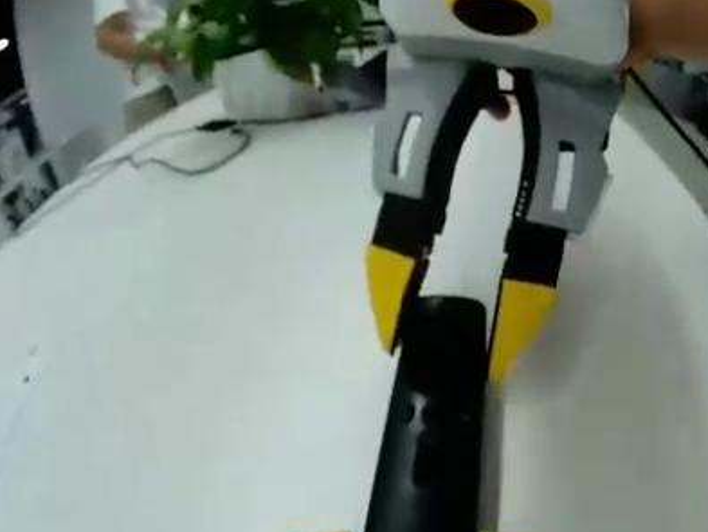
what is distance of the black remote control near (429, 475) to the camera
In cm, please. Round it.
11 cm
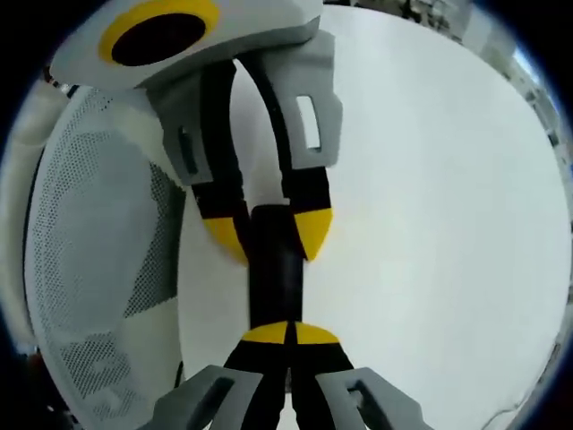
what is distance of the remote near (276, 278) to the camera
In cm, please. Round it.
13 cm
